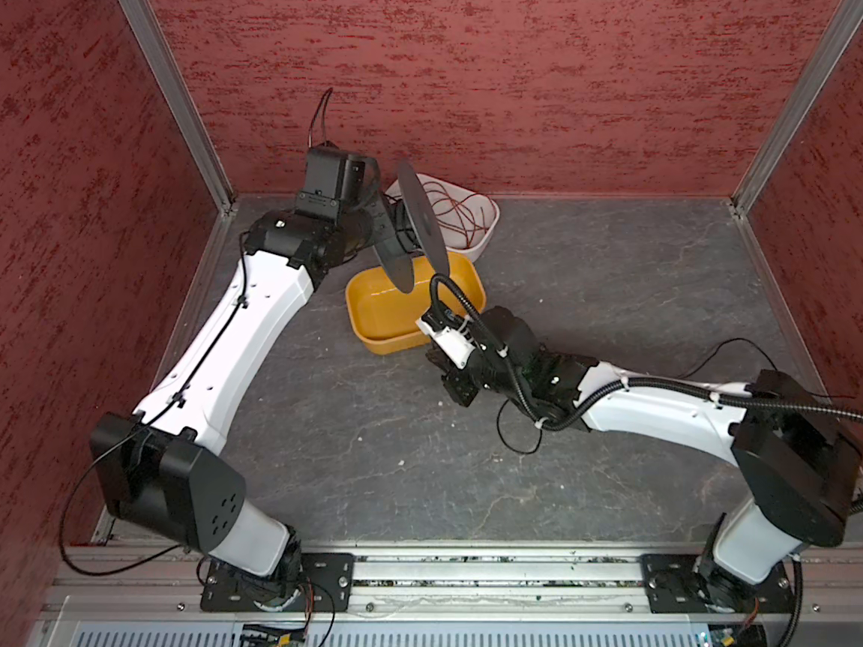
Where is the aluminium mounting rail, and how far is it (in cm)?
(394, 586), 77.3 cm
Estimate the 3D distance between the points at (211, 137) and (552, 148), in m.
0.725
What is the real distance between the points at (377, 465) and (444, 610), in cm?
22.3
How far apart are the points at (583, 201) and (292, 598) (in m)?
0.930
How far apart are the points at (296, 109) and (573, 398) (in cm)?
79.9
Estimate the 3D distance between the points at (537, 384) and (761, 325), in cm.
61.9
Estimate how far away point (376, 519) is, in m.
0.819
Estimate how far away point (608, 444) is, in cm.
88.9
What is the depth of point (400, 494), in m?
0.841
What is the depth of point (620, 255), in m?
1.154
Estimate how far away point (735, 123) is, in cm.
111.1
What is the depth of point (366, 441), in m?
0.893
